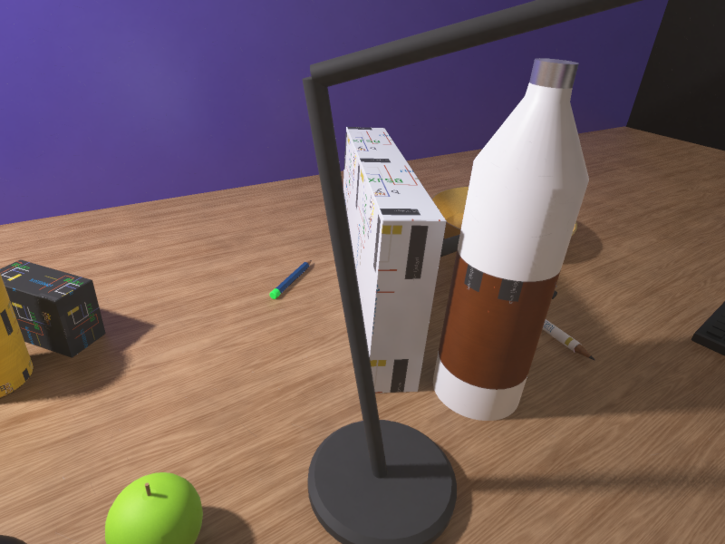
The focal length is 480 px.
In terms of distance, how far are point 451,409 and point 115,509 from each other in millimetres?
293

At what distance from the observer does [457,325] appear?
1.413 feet

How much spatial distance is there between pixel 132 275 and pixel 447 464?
0.47 meters

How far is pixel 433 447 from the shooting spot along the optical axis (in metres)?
0.41

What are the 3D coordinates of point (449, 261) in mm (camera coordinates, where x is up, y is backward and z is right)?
(16, -734, 133)

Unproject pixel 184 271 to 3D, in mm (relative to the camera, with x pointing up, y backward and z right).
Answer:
(1, -656, -242)

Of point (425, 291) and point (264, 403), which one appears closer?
point (425, 291)

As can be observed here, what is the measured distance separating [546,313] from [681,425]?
7.81 inches

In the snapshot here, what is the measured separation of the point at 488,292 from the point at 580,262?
440 millimetres

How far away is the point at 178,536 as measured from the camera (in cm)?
30.4

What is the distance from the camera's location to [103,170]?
78.8cm

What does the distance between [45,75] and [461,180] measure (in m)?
0.78

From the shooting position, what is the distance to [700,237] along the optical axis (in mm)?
883

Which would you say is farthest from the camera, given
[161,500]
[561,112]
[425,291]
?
[425,291]

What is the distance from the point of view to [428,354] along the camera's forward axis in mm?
538

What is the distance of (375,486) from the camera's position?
369mm

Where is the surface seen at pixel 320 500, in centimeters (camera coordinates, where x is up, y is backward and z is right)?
(-16.9, -35.6, -3.1)

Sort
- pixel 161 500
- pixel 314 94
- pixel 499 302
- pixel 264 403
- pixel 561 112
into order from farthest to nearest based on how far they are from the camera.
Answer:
pixel 264 403 → pixel 499 302 → pixel 561 112 → pixel 161 500 → pixel 314 94

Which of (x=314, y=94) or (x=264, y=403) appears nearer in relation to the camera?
(x=314, y=94)

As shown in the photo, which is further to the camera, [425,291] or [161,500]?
[425,291]

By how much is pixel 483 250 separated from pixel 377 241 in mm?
88

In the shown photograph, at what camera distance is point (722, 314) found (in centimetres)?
62.3

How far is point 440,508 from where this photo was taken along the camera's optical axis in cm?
35.7
